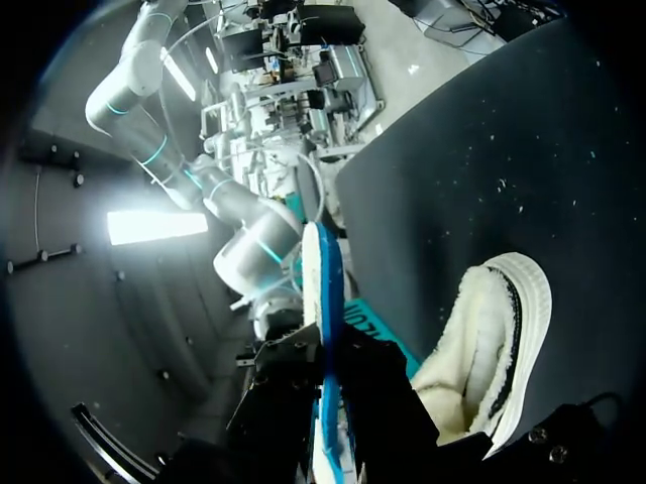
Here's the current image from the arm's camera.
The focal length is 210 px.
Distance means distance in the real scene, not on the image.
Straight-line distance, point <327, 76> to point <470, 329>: 1.95 m.
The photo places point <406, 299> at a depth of 0.36 m.
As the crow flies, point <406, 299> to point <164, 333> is 3.28 m.
